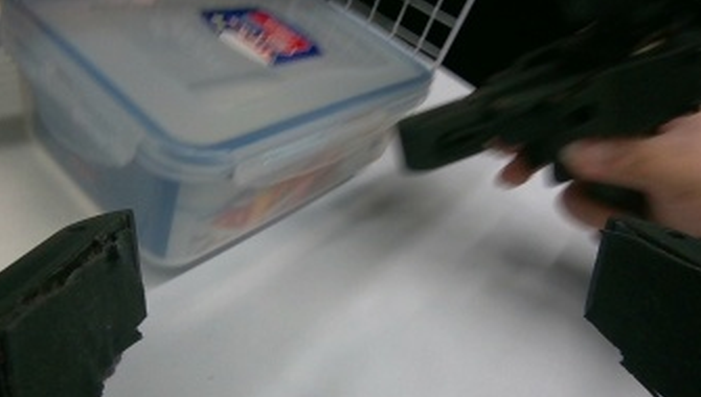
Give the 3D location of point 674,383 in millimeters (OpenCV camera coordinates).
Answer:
(51, 29, 74)

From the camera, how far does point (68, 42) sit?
162 millimetres

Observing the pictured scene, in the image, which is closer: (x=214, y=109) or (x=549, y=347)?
(x=214, y=109)

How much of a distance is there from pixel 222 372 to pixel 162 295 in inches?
1.74

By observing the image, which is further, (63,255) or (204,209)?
(204,209)

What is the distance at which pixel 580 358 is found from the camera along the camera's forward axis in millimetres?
262

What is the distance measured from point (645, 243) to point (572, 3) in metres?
0.19

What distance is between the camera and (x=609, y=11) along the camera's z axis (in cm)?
21.4

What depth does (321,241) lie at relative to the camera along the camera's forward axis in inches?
10.01

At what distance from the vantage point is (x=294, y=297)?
0.715 feet

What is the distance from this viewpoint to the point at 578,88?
190 mm

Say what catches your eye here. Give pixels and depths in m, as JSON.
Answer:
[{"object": "container", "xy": [195, 99], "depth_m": 0.169}]

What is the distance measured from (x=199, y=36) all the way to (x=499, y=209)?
250 millimetres

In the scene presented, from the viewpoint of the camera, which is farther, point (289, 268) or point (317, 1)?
point (317, 1)

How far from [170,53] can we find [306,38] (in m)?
0.08

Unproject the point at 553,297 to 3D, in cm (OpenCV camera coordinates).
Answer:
(12.9, 6.4, 29.5)

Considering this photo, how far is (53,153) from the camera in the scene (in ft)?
0.66

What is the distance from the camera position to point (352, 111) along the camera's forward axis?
0.20 meters
